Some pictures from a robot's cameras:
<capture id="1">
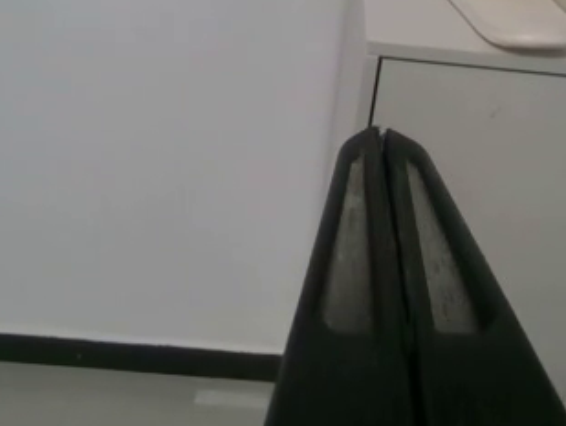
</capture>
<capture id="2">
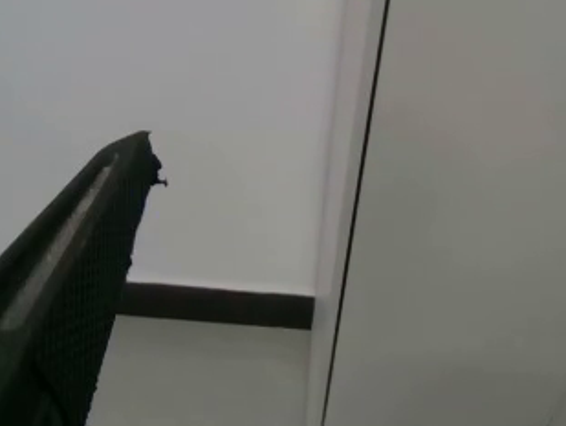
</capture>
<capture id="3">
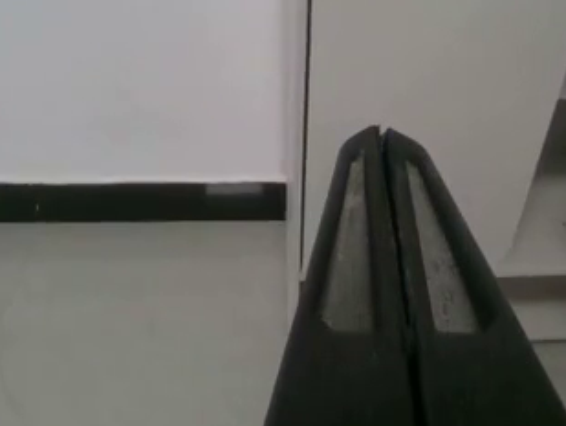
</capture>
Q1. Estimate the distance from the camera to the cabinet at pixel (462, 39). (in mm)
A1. 541

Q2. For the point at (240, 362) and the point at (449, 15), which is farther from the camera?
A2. point at (240, 362)

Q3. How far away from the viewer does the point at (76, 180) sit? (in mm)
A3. 928

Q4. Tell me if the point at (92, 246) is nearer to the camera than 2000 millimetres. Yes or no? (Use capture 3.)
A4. yes

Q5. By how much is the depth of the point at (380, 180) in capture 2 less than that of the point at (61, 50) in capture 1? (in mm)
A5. 266

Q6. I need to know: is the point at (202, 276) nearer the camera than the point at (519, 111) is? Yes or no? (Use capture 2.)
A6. no

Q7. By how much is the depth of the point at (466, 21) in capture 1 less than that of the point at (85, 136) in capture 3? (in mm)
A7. 442

